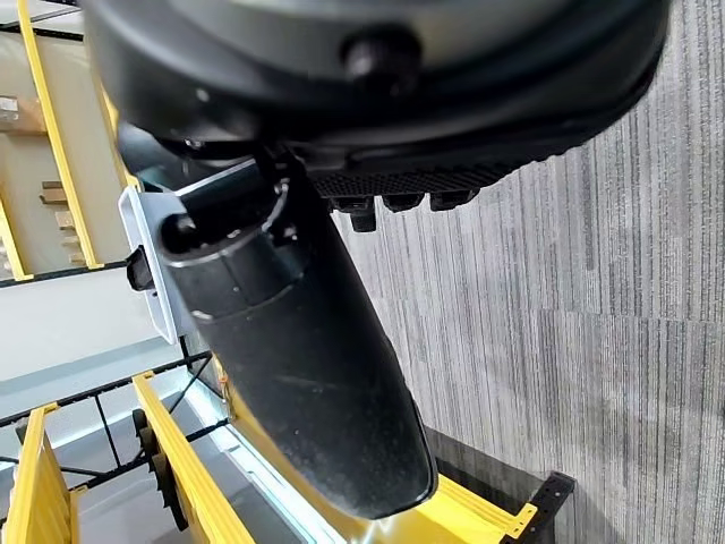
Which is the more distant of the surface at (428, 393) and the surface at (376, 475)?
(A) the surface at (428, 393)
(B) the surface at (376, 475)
A
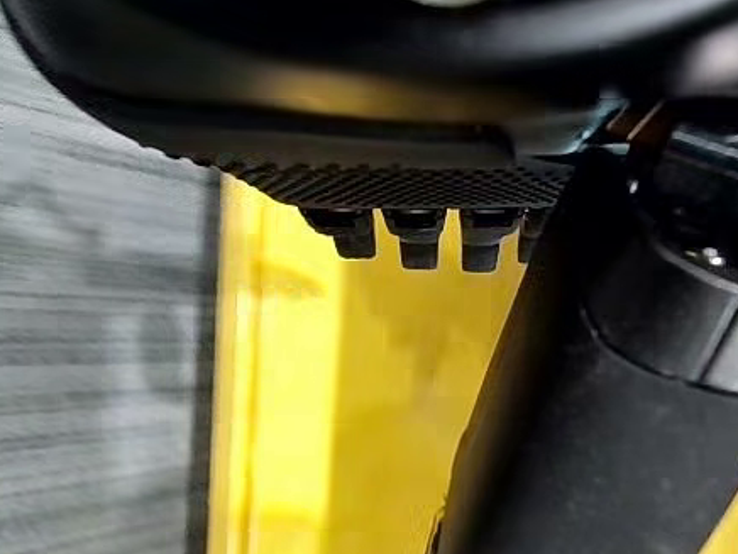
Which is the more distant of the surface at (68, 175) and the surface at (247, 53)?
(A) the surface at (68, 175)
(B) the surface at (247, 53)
A
